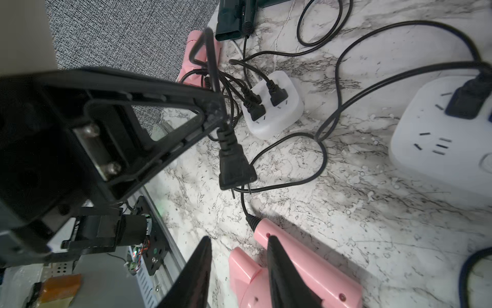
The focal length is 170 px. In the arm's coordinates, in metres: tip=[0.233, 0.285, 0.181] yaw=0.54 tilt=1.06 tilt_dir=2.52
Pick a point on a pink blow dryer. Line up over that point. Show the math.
Pink blow dryer: at (310, 268)
Spot straight below the gripper: (317, 245)
Error right in the picture ≈ -0.004 m
Error up in the picture ≈ -0.021 m
Picture right, in the arm's axes = (cos(yaw), sin(yaw)) = (cos(0.54), sin(0.54)) = (0.858, 0.514)
Picture up, in the arm's axes = (-sin(yaw), cos(yaw)) = (-0.514, 0.858)
Move = error right × picture right + error up × picture up = -0.004 × (0.858, 0.514) + (-0.021) × (-0.514, 0.858) = (0.007, -0.020) m
New position = tip + move = (0.233, 0.285) + (0.007, -0.020) = (0.240, 0.265) m
Distance to move = √(0.007² + (-0.020)²) = 0.021 m
Already lined up (within 0.02 m)? 0.021 ≥ 0.02, so no
